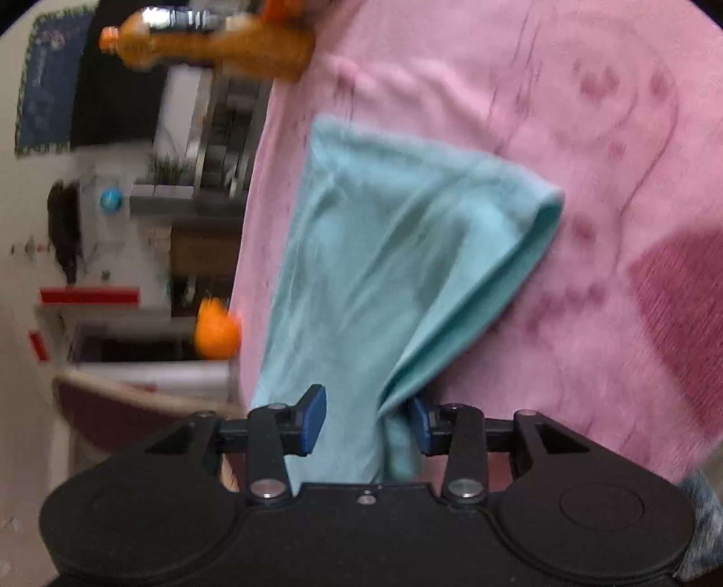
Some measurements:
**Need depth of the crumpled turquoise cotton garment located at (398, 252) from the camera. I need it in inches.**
6.7 in

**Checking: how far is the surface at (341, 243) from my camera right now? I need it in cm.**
22.0 cm

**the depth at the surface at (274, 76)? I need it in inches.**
13.5 in

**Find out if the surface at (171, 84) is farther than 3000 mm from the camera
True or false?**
false

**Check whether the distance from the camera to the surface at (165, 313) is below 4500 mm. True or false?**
true

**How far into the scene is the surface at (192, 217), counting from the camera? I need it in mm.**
2083 mm

